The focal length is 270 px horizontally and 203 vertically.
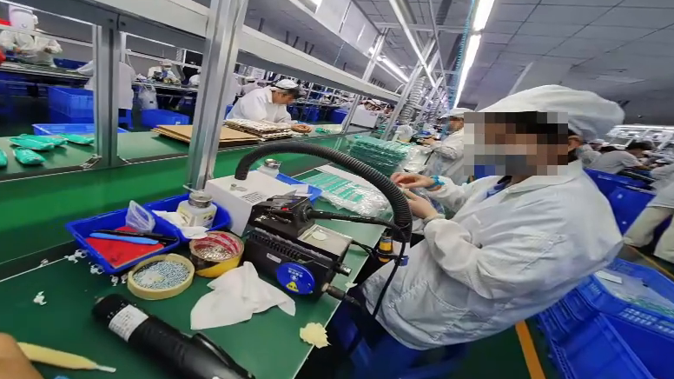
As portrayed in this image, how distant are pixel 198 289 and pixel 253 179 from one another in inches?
11.77

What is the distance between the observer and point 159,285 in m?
0.351

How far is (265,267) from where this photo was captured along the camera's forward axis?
432 millimetres

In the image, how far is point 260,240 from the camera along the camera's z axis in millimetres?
431

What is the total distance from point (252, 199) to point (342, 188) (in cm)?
42.2

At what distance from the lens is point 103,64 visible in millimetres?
468

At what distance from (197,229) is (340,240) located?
9.13 inches

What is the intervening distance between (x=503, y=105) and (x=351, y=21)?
1.336 metres

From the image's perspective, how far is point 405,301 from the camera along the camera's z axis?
2.890 feet

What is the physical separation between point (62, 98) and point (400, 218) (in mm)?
3615

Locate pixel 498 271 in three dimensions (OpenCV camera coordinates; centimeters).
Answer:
(31.8, 21.8, 69.2)

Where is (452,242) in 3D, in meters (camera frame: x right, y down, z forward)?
(0.262, 0.161, 0.769)

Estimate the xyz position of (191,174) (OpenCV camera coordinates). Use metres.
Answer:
(-0.295, -0.040, 0.503)

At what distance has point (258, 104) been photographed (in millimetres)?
1736

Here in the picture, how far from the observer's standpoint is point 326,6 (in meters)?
1.172

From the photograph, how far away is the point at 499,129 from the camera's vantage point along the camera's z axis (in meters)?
1.179

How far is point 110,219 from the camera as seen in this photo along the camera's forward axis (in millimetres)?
373
